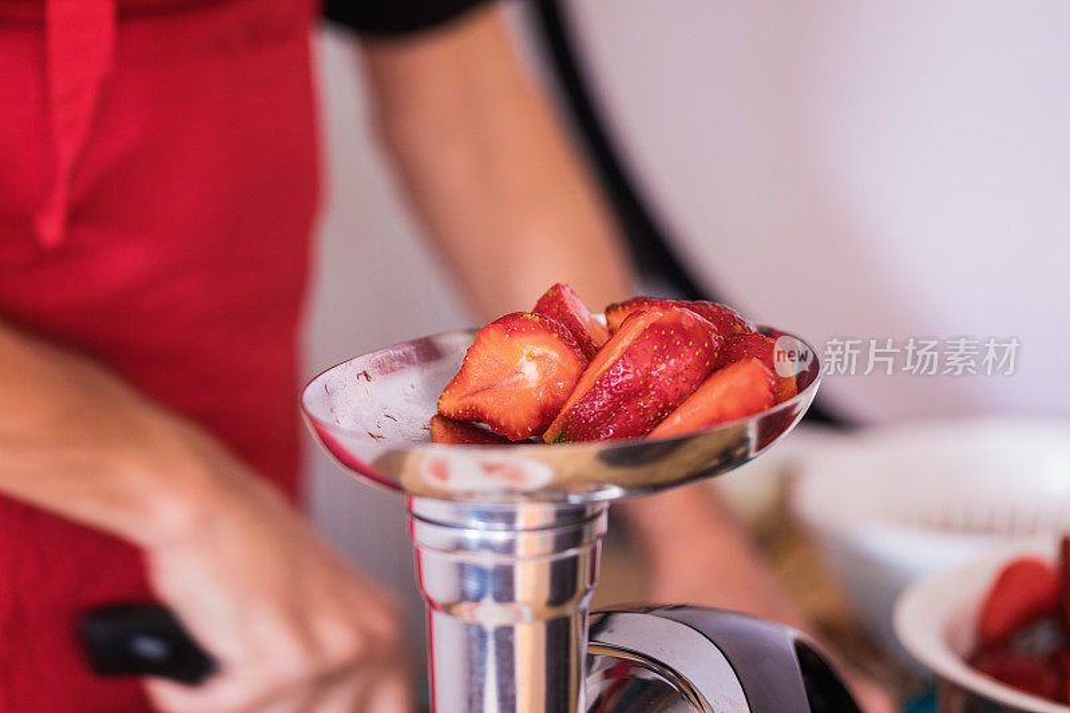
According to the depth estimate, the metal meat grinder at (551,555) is 0.54 m from the camera.
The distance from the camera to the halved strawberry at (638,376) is 0.54 m.
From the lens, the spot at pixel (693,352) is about 0.55 m away.
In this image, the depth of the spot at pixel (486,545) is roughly 0.53 m.
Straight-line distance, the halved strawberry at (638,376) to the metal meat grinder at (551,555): 0.06 m.
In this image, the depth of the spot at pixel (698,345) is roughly 0.55 m.
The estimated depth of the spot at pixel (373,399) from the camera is 0.55 m.
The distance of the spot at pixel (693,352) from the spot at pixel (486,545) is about 0.09 m.
